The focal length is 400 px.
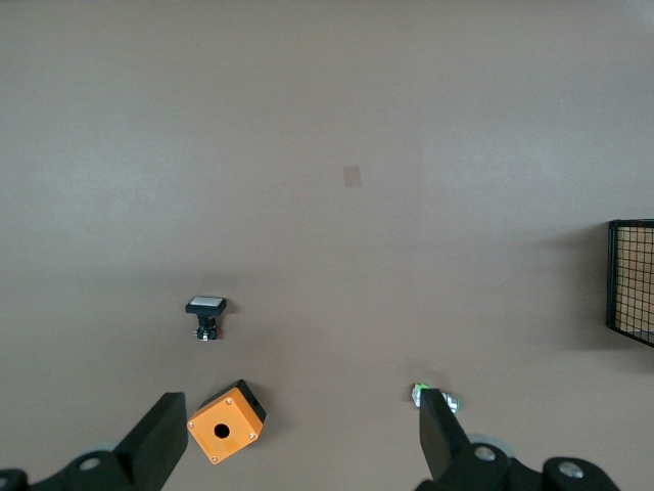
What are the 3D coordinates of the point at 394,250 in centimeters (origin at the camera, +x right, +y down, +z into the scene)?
(9.4, 0.0, 57.4)

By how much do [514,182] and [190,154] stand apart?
46.7 cm

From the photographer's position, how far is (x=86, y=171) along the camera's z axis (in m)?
0.582

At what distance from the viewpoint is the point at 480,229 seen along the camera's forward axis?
1.860 feet

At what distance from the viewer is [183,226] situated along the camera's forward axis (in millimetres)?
584

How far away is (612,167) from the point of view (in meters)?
0.552

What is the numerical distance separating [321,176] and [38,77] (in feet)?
1.434

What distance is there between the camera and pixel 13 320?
0.607 metres

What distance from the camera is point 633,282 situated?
0.541m

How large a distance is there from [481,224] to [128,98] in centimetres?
54.2

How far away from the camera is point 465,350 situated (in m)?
0.583

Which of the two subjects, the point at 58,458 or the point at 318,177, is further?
the point at 58,458

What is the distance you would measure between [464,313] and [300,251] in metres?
0.256

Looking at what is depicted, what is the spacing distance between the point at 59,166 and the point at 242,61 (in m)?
0.313

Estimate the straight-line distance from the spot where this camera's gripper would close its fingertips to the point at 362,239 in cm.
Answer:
42.1

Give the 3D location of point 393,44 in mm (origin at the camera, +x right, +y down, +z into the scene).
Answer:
(89, -286, 548)

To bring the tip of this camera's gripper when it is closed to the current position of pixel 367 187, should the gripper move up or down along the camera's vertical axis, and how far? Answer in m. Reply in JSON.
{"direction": "up", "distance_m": 0.151}

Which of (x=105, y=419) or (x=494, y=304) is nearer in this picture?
(x=494, y=304)

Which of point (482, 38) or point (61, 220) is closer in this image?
point (482, 38)

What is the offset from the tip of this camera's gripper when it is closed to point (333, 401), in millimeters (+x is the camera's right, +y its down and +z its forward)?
(16, 167, 434)

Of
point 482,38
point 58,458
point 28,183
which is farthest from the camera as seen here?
point 58,458

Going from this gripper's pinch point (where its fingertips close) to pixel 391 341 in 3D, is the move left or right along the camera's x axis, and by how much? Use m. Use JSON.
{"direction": "right", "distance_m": 0.102}

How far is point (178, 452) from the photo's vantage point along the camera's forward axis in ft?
0.466

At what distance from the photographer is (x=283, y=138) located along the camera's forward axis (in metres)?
0.566

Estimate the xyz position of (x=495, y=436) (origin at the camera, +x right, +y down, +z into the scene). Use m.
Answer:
(0.249, 0.281, 0.594)

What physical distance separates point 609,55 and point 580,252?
10.70 inches

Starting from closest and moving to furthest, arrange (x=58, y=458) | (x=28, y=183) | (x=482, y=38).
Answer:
(x=482, y=38)
(x=28, y=183)
(x=58, y=458)
